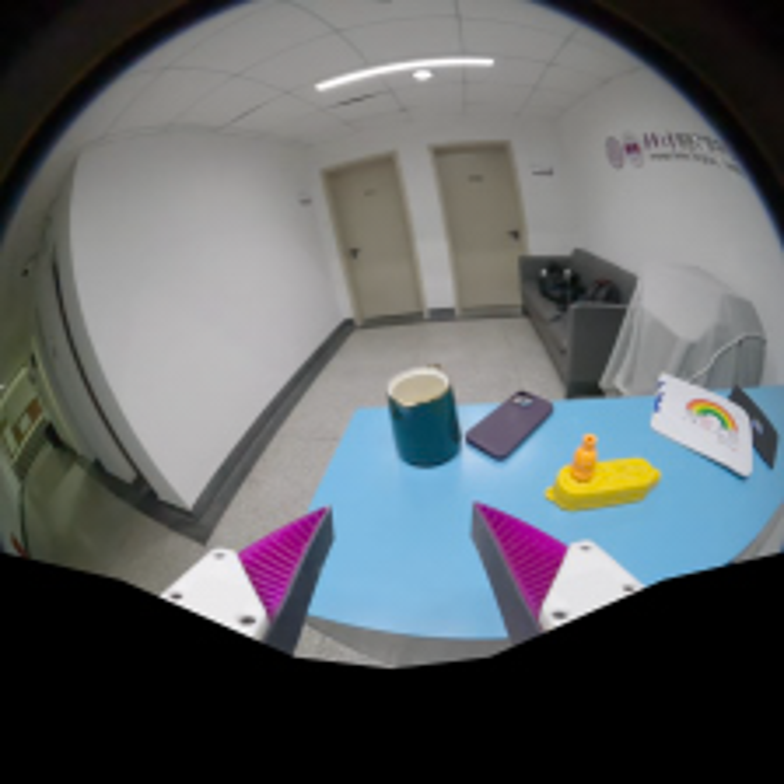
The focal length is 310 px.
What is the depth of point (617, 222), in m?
1.698
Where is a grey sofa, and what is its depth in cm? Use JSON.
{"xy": [579, 323], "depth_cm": 149.0}
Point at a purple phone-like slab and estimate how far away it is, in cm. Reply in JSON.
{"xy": [509, 425], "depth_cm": 46.9}
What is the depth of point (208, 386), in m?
1.669
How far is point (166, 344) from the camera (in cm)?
134.4
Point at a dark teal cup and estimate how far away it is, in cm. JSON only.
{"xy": [421, 414], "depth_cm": 39.4}
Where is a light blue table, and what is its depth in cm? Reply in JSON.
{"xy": [421, 526], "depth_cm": 35.8}
